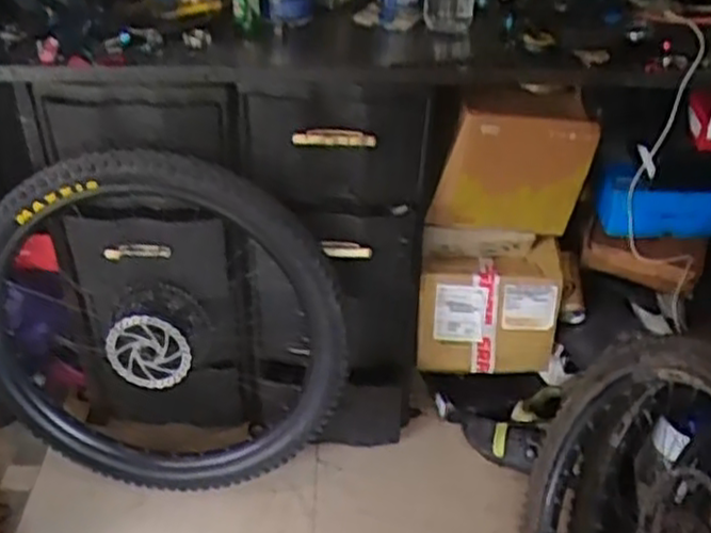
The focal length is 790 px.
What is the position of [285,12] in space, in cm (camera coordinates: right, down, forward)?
(-13.2, -47.7, 148.4)

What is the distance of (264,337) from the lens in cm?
149.4

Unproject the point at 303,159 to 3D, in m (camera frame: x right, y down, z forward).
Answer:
(-0.090, -0.184, 1.359)

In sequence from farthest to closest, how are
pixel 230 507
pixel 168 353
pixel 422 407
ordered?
pixel 422 407
pixel 230 507
pixel 168 353

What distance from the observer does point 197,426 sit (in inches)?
68.03

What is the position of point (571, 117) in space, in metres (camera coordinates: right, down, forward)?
(0.378, -0.260, 1.408)

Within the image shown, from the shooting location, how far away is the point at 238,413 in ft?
5.621

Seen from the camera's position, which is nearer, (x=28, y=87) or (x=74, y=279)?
(x=28, y=87)

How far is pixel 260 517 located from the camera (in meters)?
1.584

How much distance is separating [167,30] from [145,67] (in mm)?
120

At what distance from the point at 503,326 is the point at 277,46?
0.698 meters

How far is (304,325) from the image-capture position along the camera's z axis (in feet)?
4.722

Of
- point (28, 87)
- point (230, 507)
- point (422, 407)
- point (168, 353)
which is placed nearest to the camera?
point (28, 87)

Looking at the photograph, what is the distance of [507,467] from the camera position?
5.448 ft

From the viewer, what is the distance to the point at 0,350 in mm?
1490

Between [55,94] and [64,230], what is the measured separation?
0.808ft

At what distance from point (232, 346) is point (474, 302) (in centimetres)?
47.9

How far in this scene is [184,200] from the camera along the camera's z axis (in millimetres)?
1328

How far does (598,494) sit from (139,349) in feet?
2.861

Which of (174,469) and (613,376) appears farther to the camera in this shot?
(174,469)

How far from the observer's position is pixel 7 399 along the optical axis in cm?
154.3

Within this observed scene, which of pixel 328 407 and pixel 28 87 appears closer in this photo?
pixel 28 87

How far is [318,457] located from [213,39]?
0.872m
